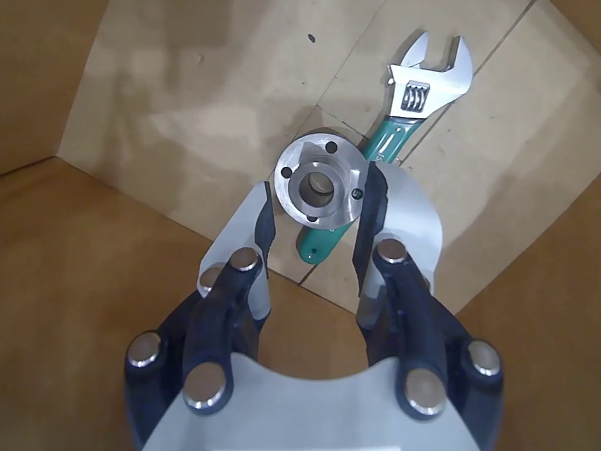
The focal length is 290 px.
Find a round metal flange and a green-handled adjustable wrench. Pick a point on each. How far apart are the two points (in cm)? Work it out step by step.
Round metal flange: pixel (320, 181), depth ~ 16.7 cm
Green-handled adjustable wrench: pixel (413, 98), depth ~ 15.5 cm
Gap across the image ~ 6.7 cm
Depth gap = 16.7 - 15.5 = 1.2 cm
Straight-line distance = sqrt(gap across the image**2 + depth gap**2) = sqrt(6.7**2 + 1.2**2) = 6.8 cm
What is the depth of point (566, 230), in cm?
18.3
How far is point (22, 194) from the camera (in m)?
0.140
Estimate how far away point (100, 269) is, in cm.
13.8
